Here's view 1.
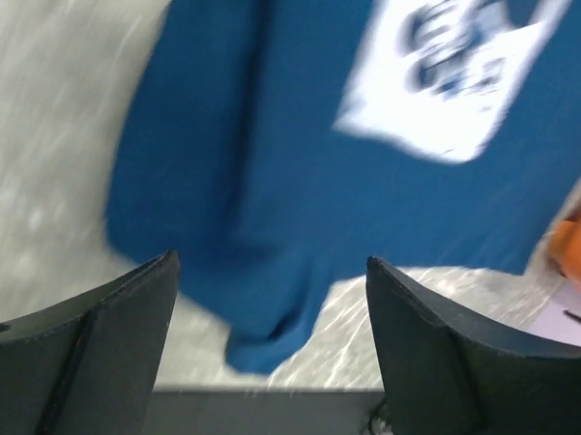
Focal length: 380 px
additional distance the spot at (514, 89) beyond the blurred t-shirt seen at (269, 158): 10 cm
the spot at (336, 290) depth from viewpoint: 36 cm
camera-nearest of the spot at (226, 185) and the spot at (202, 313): The spot at (226, 185)
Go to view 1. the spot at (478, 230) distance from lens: 44 cm
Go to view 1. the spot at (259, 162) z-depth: 24 cm
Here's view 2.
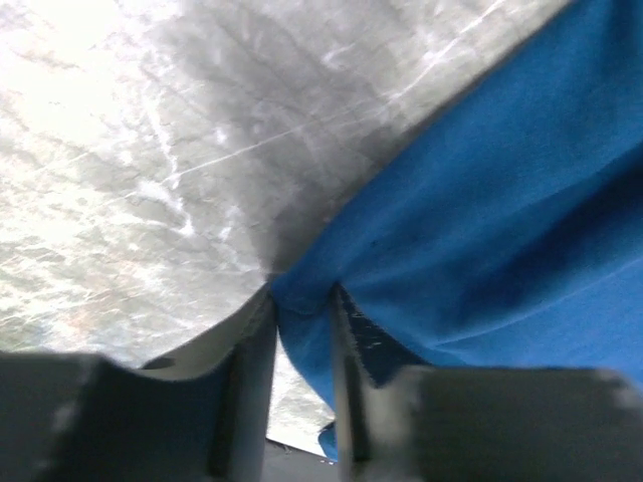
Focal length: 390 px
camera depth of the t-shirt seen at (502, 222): 12 cm
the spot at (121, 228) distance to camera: 12 cm
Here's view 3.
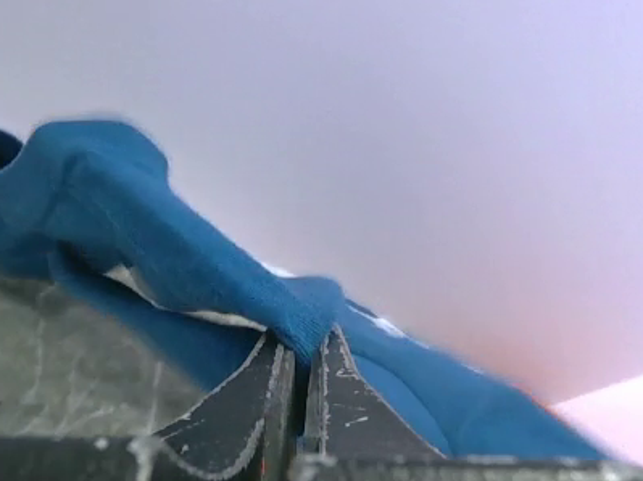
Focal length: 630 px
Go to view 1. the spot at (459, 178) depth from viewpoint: 37 cm
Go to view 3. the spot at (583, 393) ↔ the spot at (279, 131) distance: 71 cm
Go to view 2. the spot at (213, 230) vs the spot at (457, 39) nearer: The spot at (457, 39)
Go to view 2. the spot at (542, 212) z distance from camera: 12 cm
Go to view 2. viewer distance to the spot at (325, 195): 12 cm
